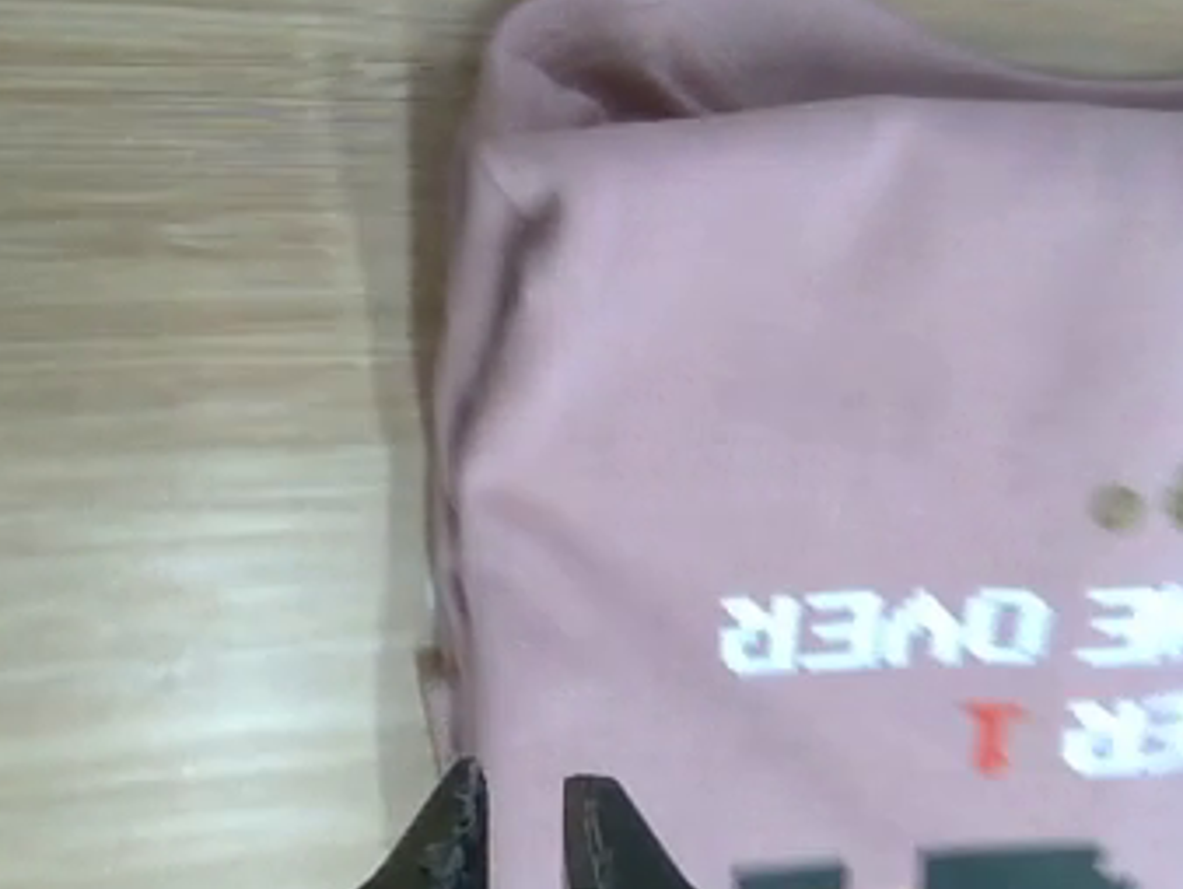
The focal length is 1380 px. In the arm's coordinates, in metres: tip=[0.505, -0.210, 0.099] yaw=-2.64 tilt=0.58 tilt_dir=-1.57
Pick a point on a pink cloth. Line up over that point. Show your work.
Pink cloth: pixel (967, 453)
Where the gripper would land: (381, 554)
Offset right in the image ≈ 0.089 m
Offset up in the image ≈ 0.016 m
Image right, in the arm's axes = (cos(yaw), sin(yaw)) = (cos(-2.64), sin(-2.64)) = (-0.877, -0.481)
Image up, in the arm's axes = (-sin(yaw), cos(yaw)) = (0.481, -0.877)
Move = offset right · image right + offset up · image up = 0.089 · (-0.877, -0.481) + 0.016 · (0.481, -0.877) = (-0.070, -0.057) m
New position = tip + move = (0.505, -0.210) + (-0.070, -0.057) = (0.435, -0.267) m
Length of the move = √((-0.070)² + (-0.057)²) = 0.090 m
Lined up already (within 0.02 m)? 0.090 ≥ 0.02, so no
